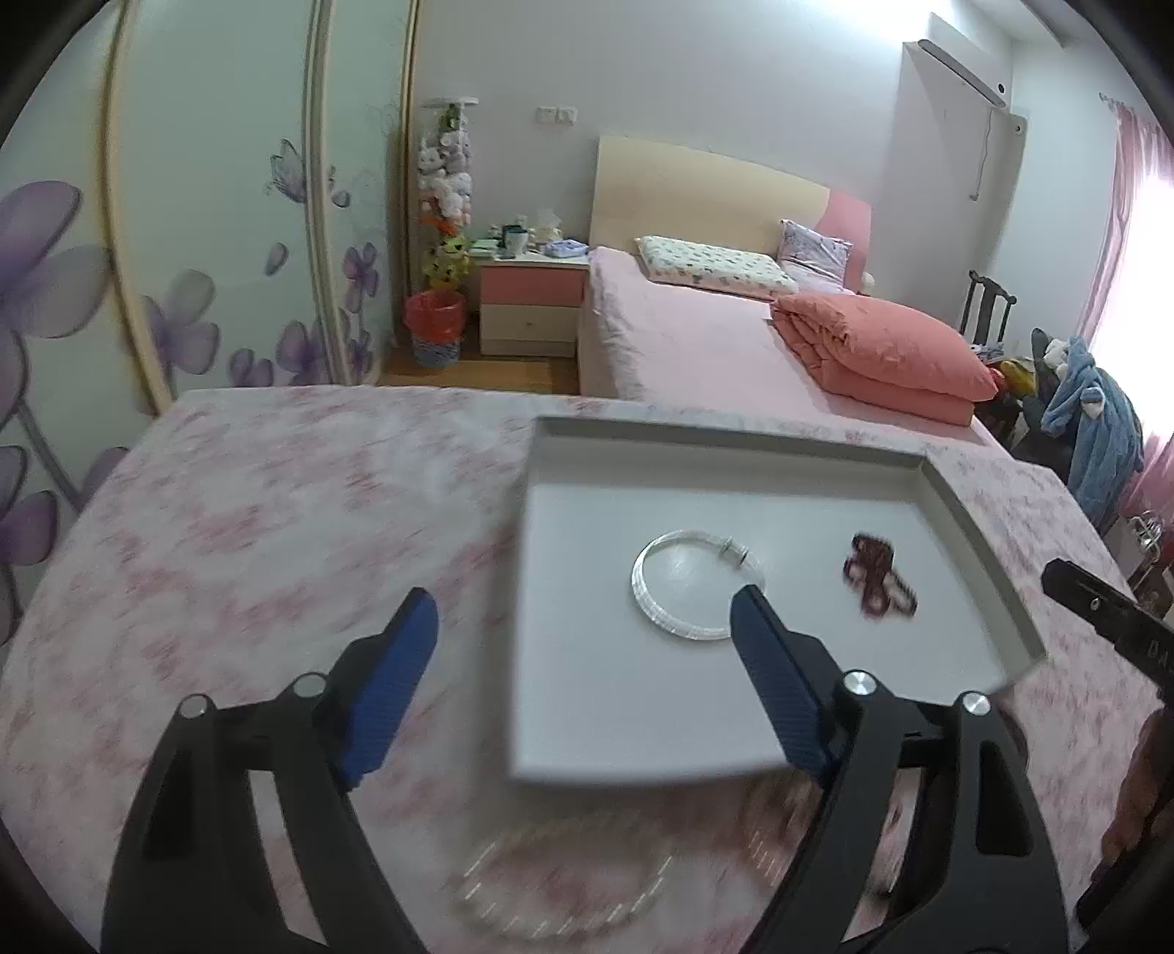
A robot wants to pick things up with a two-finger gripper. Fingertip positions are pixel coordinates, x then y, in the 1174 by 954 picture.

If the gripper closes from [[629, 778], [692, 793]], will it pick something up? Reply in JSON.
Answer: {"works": false, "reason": "too_narrow"}

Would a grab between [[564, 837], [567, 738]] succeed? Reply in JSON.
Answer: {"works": true}

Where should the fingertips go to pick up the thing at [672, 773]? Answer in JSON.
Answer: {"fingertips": [[633, 820], [640, 752]]}

